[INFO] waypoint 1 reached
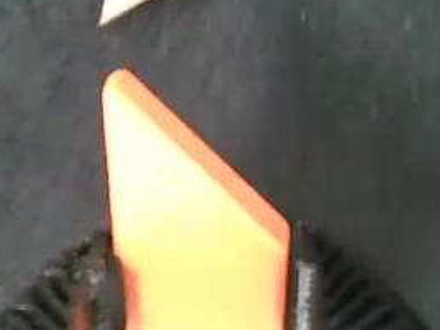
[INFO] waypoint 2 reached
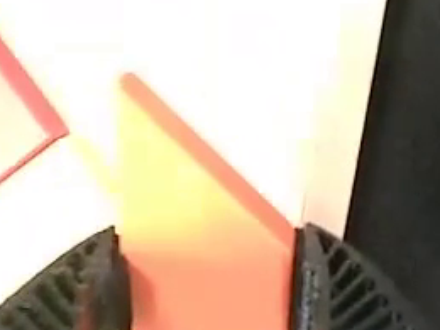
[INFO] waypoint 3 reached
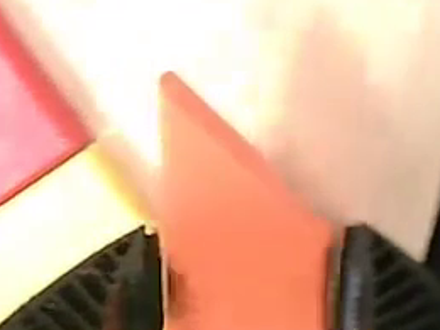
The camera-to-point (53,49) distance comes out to 5.5 inches.
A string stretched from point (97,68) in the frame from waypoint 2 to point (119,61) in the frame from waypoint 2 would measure 0.2 inches.
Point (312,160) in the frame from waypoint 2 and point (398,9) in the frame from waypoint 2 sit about 1.4 inches from each other.
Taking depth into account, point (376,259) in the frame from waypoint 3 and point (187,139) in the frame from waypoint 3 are 1.4 inches apart.
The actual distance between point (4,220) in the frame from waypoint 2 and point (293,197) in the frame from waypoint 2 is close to 2.6 inches.
